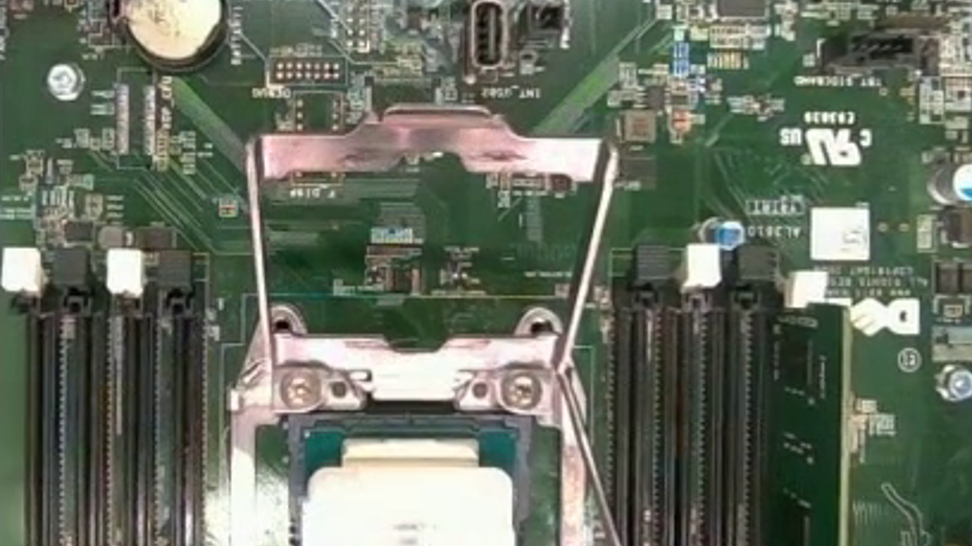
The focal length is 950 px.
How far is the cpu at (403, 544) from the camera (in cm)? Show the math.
Real size ≈ 4.5 cm
Endpoints: (301, 544), (515, 544)
Size in pixels = 515 - 301 = 214 px
Distance = focal length * real size / size in pixels = 950 * 4.5 / 214 = 20.0 cm
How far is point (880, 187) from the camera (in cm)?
20.8
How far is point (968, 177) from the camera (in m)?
0.20
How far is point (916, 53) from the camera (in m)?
0.20
